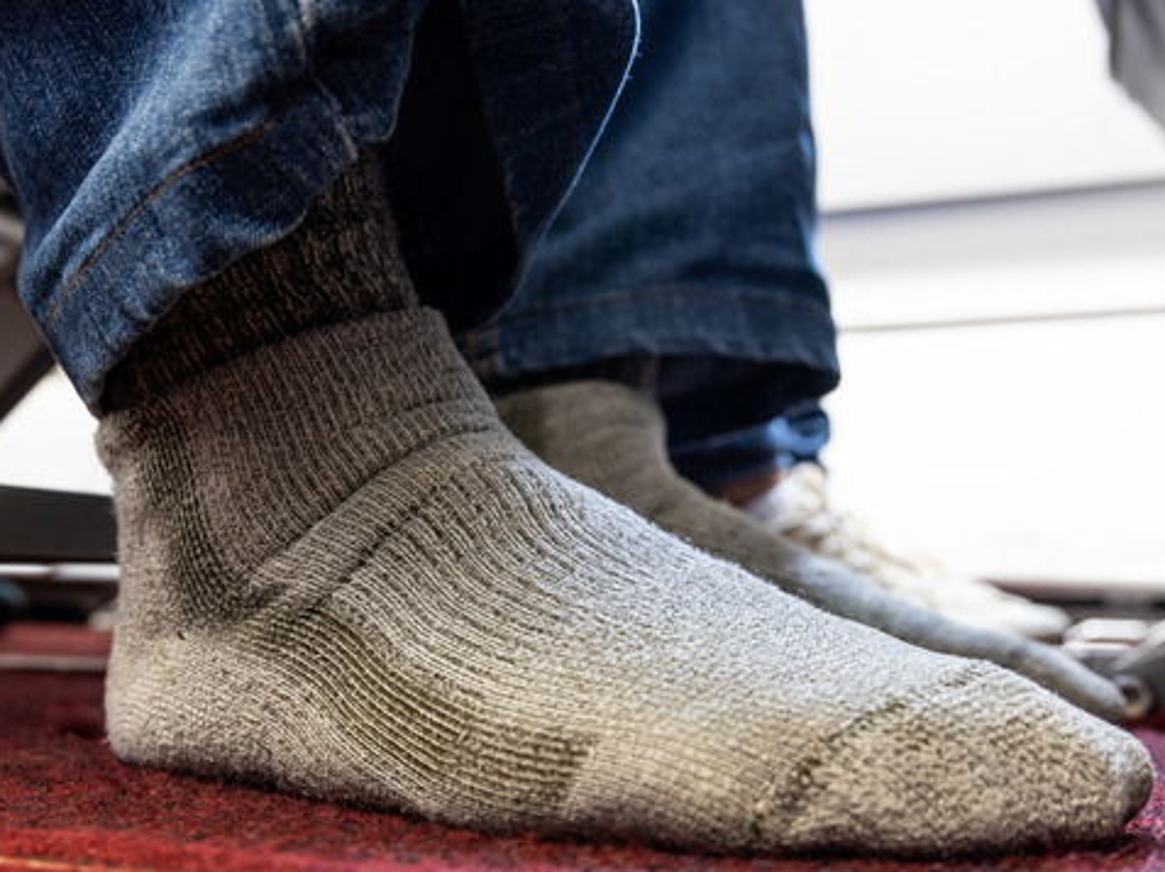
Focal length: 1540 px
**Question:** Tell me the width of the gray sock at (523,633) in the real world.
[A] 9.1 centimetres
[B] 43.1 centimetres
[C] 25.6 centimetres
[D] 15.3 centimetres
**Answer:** A

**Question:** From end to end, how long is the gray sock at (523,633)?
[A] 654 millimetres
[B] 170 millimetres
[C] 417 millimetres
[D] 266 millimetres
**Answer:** D

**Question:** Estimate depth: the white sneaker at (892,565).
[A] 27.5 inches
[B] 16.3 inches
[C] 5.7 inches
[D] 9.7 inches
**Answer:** A

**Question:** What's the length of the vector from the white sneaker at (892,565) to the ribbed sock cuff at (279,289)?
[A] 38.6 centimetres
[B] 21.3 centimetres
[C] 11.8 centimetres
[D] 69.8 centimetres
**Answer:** A

